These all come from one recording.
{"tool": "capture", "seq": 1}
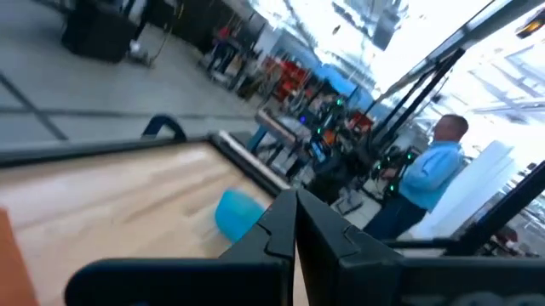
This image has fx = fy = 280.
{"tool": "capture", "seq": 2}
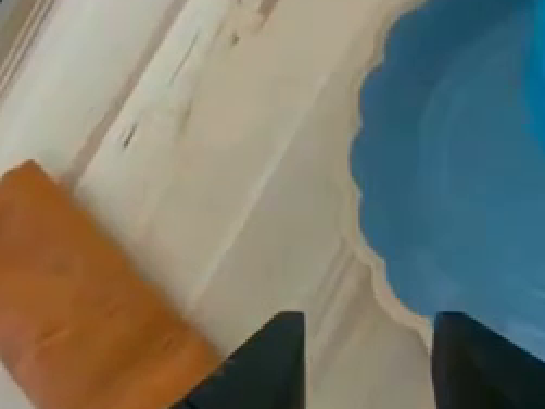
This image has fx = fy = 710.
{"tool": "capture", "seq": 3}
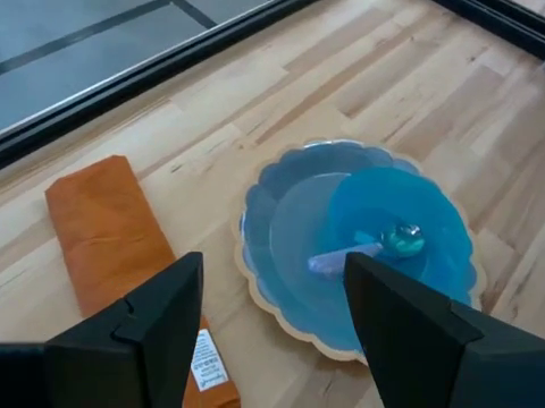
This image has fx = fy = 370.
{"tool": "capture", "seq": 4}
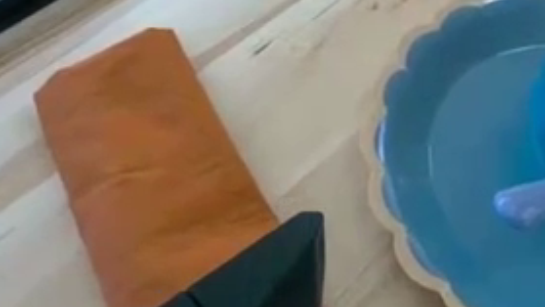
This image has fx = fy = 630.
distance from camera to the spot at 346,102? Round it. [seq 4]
~0.3 meters
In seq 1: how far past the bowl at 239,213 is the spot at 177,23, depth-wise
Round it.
~4.0 meters
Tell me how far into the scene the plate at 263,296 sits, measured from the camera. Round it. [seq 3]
~0.3 meters
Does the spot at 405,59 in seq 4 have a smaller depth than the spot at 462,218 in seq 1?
yes
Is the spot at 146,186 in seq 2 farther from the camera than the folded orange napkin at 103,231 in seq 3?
yes
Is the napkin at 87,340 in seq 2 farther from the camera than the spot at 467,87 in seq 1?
no
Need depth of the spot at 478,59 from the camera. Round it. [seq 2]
~0.3 meters
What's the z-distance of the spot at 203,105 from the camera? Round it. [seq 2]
~0.4 meters
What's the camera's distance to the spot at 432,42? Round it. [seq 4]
~0.3 meters
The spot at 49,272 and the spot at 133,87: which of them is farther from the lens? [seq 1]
the spot at 133,87
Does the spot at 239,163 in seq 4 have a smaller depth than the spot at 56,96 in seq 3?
yes
